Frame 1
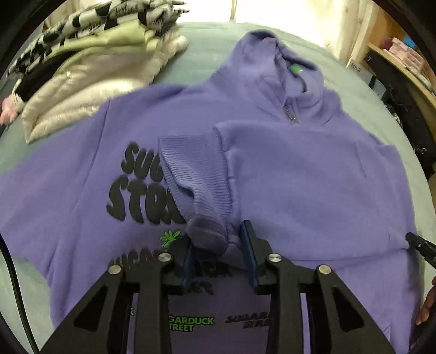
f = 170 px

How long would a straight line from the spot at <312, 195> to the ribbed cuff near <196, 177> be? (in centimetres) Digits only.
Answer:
10.3
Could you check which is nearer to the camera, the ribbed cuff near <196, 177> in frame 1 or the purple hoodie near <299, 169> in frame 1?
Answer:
ribbed cuff
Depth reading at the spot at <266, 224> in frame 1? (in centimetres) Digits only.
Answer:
11.8
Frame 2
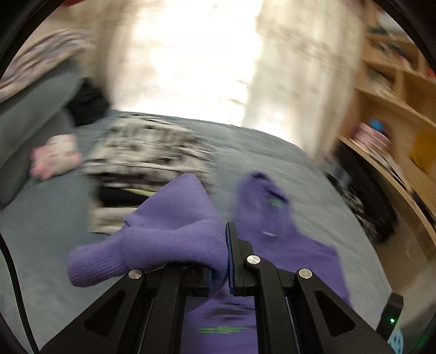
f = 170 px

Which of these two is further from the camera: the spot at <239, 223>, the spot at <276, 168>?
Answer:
spot at <276, 168>
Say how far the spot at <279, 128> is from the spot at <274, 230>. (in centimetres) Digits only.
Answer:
102.5
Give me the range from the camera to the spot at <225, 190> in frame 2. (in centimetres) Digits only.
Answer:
58.7
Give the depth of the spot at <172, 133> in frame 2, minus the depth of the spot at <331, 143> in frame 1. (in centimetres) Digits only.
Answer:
29.4
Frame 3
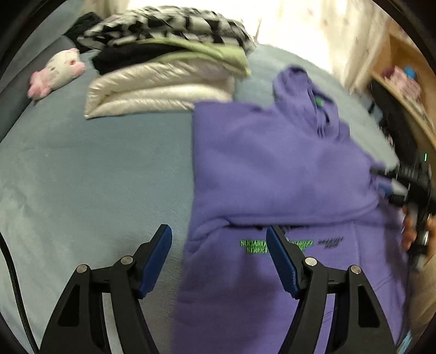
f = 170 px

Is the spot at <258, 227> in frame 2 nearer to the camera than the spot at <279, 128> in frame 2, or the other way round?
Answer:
spot at <258, 227> in frame 2
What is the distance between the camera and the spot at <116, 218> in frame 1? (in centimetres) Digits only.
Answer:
10.9
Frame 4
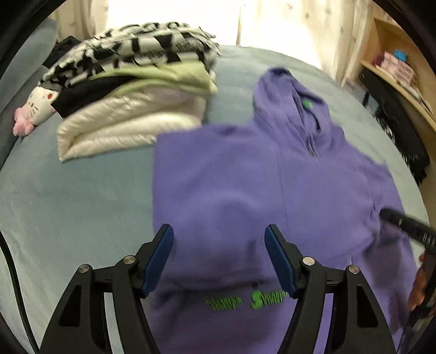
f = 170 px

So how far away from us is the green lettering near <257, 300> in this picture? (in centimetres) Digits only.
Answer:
12.7
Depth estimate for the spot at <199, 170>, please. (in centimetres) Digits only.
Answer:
19.4
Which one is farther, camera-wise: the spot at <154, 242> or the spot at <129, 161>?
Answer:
spot at <129, 161>
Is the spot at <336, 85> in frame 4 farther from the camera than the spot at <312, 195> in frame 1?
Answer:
Yes
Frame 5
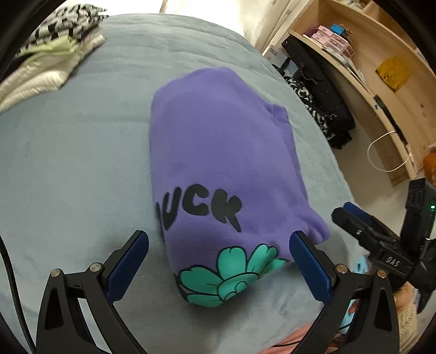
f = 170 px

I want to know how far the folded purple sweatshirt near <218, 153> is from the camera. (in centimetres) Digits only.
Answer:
14.7
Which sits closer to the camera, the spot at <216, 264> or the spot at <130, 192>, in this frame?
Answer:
spot at <216, 264>
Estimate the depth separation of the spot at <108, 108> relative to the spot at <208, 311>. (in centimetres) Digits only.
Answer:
6.5
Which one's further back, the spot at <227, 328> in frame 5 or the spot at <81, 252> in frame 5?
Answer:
spot at <227, 328> in frame 5
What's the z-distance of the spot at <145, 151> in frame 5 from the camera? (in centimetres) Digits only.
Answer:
21.0
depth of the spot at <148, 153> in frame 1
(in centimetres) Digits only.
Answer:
13.8
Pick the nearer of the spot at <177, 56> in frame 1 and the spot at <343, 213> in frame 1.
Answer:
spot at <343, 213> in frame 1
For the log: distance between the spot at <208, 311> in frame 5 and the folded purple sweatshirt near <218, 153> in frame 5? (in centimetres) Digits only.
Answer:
17.2
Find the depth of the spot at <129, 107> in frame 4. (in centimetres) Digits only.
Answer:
19.8
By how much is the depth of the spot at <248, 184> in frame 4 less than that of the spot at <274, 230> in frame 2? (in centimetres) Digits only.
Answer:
27.9
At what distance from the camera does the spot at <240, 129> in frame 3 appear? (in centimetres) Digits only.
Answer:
21.2
